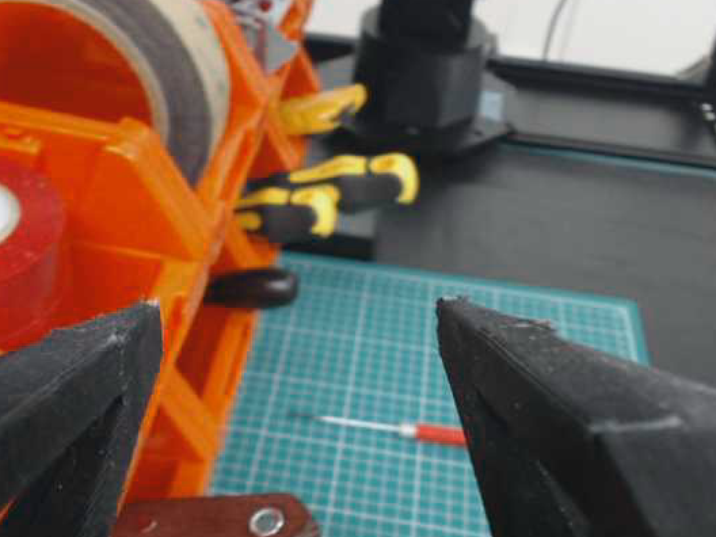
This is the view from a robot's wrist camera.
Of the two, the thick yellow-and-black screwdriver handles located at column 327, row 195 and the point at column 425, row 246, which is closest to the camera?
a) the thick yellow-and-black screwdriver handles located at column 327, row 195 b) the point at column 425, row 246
a) the thick yellow-and-black screwdriver handles located at column 327, row 195
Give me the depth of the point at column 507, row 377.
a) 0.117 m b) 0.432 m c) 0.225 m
a) 0.117 m
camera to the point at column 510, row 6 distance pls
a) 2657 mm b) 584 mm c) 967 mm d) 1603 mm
d) 1603 mm
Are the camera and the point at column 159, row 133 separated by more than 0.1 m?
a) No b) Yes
b) Yes
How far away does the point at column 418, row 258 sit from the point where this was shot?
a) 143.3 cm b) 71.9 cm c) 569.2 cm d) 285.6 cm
b) 71.9 cm
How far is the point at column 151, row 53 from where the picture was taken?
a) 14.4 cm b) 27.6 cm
b) 27.6 cm
